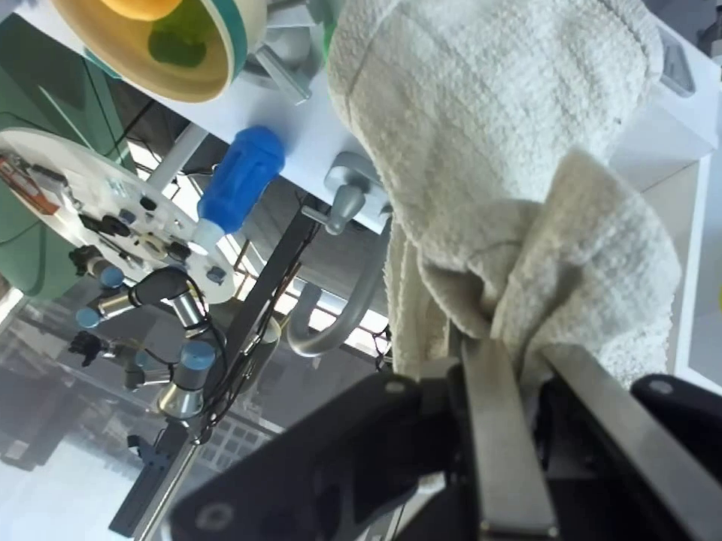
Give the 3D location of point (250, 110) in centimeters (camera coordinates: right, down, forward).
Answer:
(-10.2, -14.8, 51.6)

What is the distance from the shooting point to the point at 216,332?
80.94 inches

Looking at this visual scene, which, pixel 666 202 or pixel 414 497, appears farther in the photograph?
pixel 666 202

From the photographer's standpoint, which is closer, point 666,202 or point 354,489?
point 354,489

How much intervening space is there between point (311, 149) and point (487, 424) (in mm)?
460

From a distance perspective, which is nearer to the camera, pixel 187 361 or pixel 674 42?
pixel 674 42

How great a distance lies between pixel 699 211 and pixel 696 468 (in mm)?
311

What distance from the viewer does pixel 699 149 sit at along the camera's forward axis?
35.2 centimetres

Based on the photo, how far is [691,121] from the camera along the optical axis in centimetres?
34.6

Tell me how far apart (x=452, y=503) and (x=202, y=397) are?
2092 mm

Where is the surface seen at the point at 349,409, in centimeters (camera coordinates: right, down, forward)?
(-0.2, 2.8, 10.9)

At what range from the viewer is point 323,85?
0.45m

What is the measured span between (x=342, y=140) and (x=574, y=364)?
16.03 inches

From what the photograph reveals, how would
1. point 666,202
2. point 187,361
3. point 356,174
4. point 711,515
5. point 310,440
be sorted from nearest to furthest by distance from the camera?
point 711,515, point 310,440, point 666,202, point 356,174, point 187,361

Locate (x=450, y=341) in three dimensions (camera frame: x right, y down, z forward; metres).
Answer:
(0.024, 0.019, 0.147)

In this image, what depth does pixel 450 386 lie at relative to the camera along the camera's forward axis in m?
0.12

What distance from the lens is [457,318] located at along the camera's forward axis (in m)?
0.14

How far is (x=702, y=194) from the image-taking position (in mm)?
347

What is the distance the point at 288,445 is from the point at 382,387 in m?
0.03

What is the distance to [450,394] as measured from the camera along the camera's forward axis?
120mm

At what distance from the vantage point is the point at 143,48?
38.1cm

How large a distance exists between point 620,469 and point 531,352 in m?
0.04

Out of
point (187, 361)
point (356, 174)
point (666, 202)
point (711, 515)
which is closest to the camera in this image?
point (711, 515)
